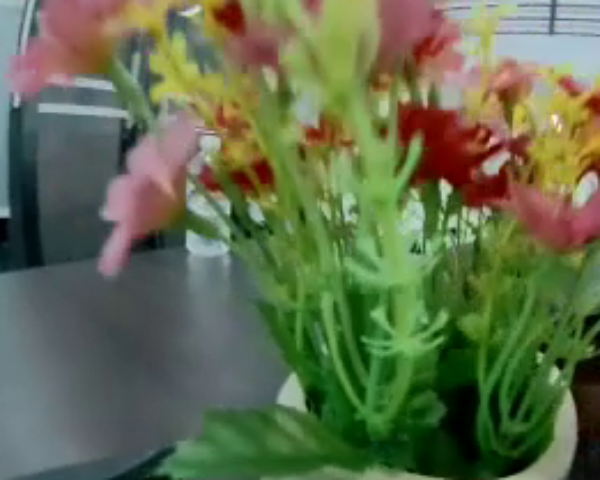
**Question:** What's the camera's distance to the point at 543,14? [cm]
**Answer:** 295.6 centimeters

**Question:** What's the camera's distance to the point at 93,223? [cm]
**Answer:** 231.8 centimeters

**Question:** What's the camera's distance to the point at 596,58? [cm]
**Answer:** 258.2 centimeters

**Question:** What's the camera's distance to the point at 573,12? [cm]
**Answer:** 271.7 centimeters

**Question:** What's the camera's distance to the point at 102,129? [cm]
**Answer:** 225.7 centimeters

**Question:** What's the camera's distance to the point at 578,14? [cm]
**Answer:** 268.4 centimeters

